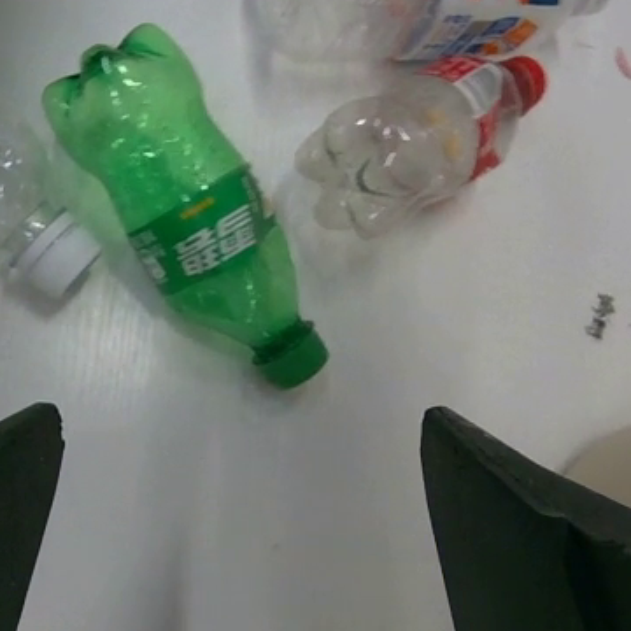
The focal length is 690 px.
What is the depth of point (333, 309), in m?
0.34
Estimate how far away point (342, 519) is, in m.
0.32
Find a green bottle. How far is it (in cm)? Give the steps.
Position in the image: (130, 118)
Edges: (90, 50), (308, 377)
Apparent size = √((308 − 90)² + (377 − 50)²) = 393 px
Physical size ≈ 15.9 cm
Distance = focal length × physical size / apparent size = 690 × 15.9 / 393 = 27.9 cm
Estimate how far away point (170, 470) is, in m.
0.30
